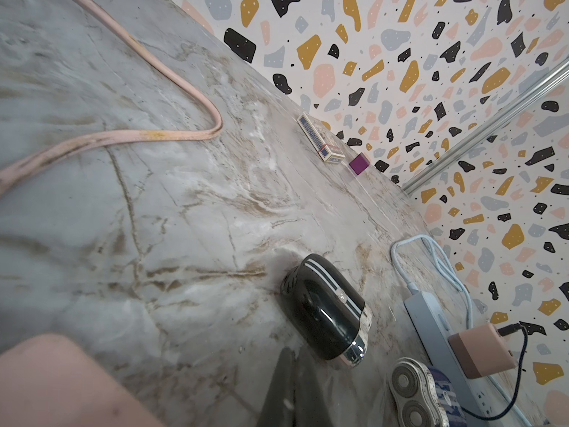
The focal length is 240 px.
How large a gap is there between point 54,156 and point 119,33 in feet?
0.423

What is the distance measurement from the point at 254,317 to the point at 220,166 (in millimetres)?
108

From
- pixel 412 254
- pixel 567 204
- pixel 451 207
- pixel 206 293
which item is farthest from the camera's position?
pixel 451 207

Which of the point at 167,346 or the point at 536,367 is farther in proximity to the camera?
the point at 536,367

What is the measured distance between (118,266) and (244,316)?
0.064 meters

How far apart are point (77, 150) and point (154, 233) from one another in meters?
0.052

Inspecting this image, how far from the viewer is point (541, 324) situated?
51.8 cm

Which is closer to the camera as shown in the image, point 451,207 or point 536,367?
point 536,367

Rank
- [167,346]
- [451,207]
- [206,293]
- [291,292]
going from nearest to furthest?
[167,346], [206,293], [291,292], [451,207]

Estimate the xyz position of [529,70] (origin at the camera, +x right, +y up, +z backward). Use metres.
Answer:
(0.620, 0.337, -0.594)

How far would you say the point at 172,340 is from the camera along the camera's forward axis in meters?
0.105

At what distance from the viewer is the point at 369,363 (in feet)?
0.579

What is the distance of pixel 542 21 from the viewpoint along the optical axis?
0.506 meters

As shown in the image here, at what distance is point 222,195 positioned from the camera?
174 millimetres

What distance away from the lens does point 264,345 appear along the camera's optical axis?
0.130 metres

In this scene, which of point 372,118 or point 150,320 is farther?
point 372,118

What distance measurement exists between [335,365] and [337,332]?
0.028 metres

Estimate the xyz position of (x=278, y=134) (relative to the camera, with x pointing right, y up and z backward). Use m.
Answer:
(-0.007, 0.088, -0.293)

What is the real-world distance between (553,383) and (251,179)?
2.513 ft

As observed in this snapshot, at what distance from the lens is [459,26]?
19.08 inches

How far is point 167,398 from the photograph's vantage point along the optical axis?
93 millimetres

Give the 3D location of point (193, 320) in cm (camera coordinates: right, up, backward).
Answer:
(-4.3, -4.8, -11.5)

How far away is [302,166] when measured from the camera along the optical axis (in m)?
0.291
